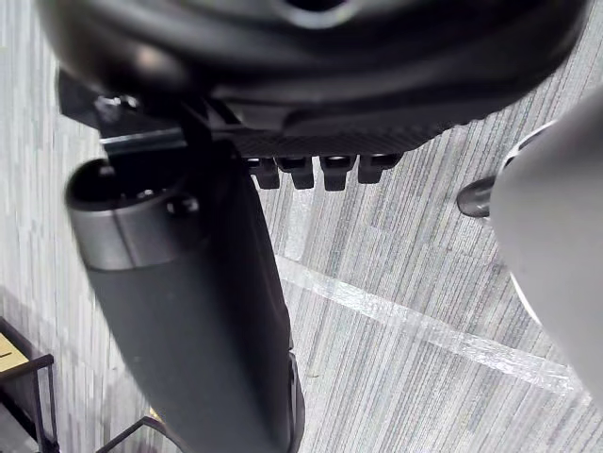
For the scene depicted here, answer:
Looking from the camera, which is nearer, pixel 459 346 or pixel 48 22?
pixel 48 22

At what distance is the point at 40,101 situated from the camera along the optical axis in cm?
114.5

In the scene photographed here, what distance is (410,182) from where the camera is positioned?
0.61 meters

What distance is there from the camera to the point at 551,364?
553mm

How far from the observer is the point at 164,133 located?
0.167ft

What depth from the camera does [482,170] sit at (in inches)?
21.65

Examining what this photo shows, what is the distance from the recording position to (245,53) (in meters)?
0.04

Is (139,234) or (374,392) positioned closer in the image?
(139,234)

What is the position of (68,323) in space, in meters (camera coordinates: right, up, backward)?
(-1.092, -0.432, -1.305)

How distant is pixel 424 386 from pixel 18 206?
1.83 meters

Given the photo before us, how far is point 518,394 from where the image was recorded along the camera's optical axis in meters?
0.59

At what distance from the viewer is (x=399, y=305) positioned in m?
0.66

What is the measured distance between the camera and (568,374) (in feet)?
1.78

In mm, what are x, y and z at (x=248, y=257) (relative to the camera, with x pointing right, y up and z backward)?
(-12, -6, -60)

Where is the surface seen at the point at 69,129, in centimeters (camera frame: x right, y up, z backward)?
(-90.8, 37.7, -109.1)

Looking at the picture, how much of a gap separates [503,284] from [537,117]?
312 mm

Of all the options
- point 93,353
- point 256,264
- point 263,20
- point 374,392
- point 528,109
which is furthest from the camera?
point 93,353

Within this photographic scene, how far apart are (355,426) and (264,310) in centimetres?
87.1

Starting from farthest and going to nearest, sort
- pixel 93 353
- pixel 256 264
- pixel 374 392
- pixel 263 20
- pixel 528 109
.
pixel 93 353 → pixel 374 392 → pixel 528 109 → pixel 256 264 → pixel 263 20

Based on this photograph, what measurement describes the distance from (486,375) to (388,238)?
352mm

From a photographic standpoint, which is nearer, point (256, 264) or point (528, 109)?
point (256, 264)

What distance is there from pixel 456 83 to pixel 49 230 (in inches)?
65.92

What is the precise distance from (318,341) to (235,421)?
74.6 cm
